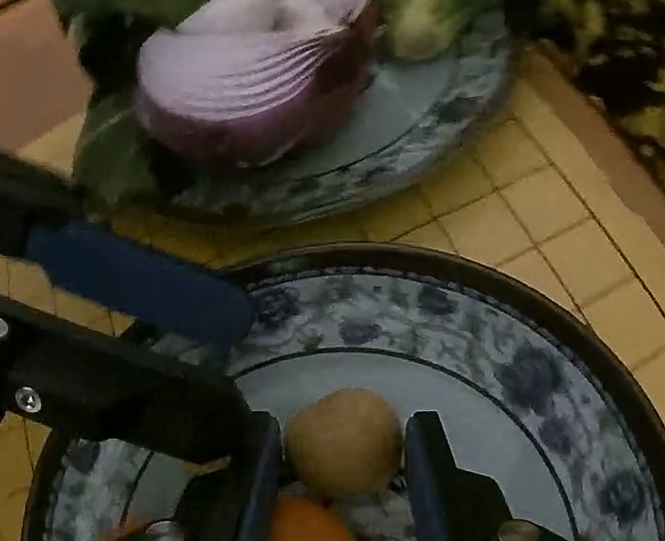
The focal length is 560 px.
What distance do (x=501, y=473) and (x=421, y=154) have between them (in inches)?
3.78

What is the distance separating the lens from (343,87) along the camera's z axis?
16.4 centimetres

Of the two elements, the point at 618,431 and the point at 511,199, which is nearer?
the point at 618,431

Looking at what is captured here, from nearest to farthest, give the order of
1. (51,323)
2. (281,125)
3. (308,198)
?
(51,323), (281,125), (308,198)

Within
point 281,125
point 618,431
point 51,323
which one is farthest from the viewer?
point 281,125

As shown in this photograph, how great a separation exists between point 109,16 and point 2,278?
11.5 centimetres

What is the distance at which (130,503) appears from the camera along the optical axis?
0.143 metres

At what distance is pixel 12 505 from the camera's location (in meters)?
0.157

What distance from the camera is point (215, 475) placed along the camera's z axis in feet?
0.312

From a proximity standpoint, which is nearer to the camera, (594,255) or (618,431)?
(618,431)

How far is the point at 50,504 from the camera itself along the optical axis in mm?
138

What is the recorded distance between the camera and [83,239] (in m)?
0.126

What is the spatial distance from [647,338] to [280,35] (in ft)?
0.452

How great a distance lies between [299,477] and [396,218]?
8.8 cm

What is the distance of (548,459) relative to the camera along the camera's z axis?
128 millimetres

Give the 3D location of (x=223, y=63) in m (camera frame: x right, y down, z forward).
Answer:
(-0.031, -0.059, 0.151)

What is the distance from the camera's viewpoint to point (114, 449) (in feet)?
0.488

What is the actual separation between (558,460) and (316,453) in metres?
0.061

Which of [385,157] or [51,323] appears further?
[385,157]

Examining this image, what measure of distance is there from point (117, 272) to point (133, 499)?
0.065 m

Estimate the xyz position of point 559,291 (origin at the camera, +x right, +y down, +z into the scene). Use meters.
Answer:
(0.066, 0.006, 0.154)

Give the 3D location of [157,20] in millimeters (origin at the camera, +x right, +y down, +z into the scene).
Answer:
(-59, -83, 168)

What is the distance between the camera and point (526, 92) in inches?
7.51
